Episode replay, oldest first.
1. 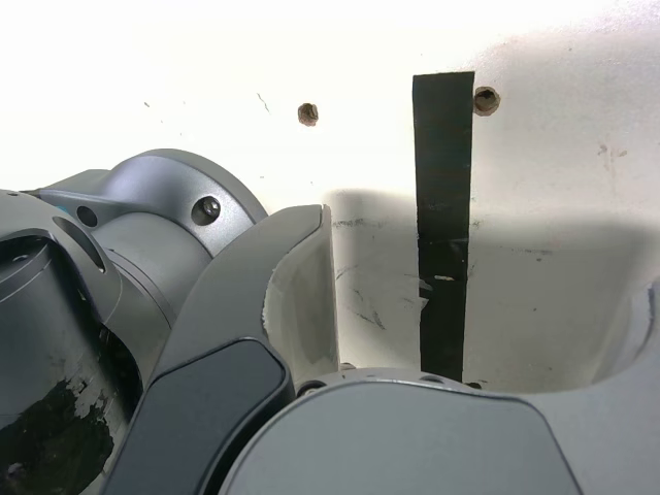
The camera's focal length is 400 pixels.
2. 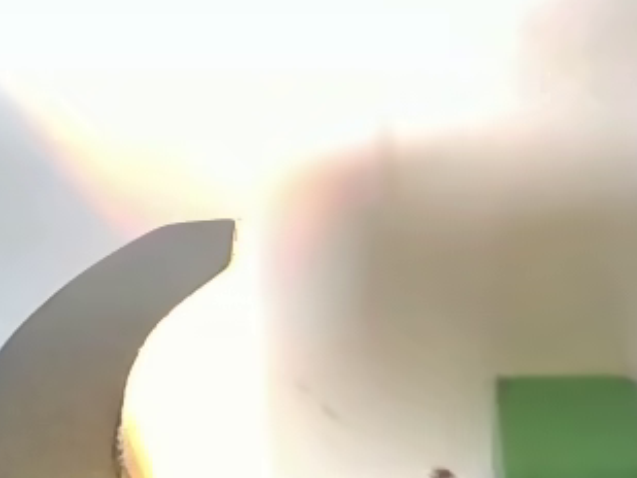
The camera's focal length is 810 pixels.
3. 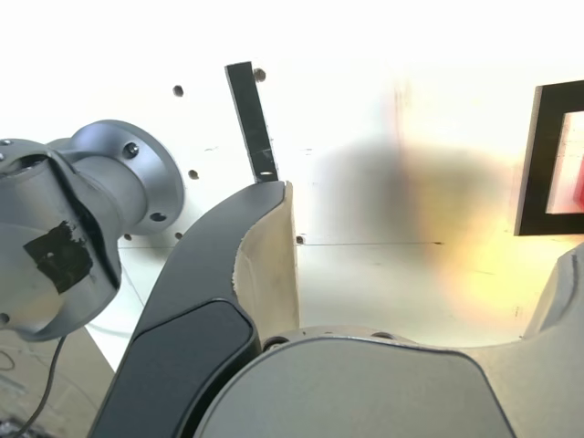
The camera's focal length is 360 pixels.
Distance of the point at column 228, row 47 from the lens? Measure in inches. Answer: 9.3
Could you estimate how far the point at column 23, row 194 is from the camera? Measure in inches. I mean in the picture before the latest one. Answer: 9.4
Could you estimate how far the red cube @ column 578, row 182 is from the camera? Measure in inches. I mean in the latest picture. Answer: 9.1
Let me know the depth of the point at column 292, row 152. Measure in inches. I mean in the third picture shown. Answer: 10.5
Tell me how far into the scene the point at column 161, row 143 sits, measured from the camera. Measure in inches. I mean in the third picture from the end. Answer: 7.4
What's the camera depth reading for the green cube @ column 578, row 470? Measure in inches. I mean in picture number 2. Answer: 8.5
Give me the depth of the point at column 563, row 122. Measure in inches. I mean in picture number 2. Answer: 8.3
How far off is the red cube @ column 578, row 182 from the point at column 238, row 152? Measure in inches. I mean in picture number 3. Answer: 9.2
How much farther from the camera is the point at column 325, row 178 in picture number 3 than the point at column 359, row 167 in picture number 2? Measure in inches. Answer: 1.9
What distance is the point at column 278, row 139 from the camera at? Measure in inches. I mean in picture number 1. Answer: 6.5
